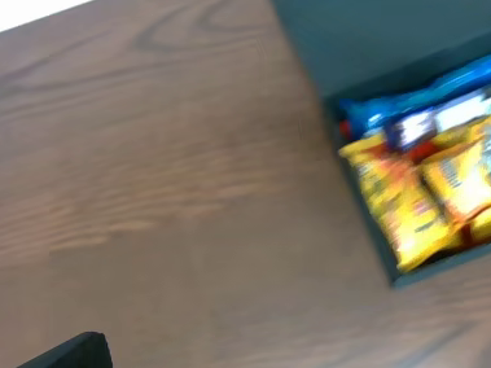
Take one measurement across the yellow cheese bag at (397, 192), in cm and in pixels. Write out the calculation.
Real span ≈ 11.8 cm
Opposite edges: (370, 138), (430, 256)
Span in the image = √((430 - 370)² + (256 - 138)²) = 132 px
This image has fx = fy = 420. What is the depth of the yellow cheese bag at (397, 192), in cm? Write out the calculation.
Depth = focal length · real span / span in the image = 420 · 11.8 / 132 = 37.5 cm
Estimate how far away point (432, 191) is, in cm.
36.5
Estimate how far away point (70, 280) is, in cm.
47.0
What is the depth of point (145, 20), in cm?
55.8
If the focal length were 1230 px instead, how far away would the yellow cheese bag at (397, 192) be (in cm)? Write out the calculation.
Depth = focal length · real span / span in the image = 1230 · 11.8 / 132 = 110.0 cm
